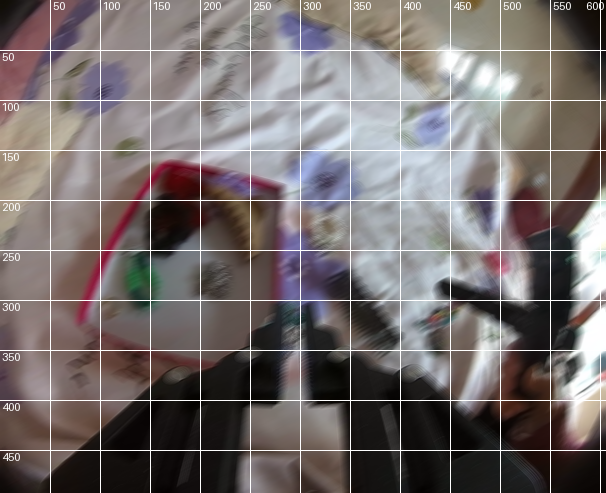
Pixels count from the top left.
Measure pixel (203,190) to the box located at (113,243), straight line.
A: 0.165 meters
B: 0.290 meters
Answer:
A: 0.165 meters
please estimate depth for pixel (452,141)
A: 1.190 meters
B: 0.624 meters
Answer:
B: 0.624 meters
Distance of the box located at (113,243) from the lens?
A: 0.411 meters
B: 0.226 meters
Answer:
B: 0.226 meters
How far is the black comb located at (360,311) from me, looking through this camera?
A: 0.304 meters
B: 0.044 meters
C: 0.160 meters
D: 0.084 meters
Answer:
A: 0.304 meters
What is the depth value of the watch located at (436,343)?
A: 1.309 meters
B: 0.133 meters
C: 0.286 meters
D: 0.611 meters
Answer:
C: 0.286 meters
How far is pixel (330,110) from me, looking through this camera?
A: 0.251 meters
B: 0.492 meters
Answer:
B: 0.492 meters
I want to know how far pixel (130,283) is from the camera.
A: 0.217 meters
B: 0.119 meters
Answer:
A: 0.217 meters
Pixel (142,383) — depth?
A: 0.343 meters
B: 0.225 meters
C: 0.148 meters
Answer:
C: 0.148 meters
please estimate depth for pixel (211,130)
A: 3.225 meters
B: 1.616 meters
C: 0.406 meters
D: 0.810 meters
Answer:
C: 0.406 meters
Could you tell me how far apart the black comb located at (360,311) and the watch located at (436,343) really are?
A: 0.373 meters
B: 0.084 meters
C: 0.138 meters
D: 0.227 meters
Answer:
C: 0.138 meters
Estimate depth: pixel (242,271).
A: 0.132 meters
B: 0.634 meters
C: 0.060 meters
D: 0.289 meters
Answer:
D: 0.289 meters
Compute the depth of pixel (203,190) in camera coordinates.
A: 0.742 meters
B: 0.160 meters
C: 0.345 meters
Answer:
C: 0.345 meters
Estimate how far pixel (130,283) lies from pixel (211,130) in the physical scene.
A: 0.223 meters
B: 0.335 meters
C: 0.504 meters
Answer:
B: 0.335 meters
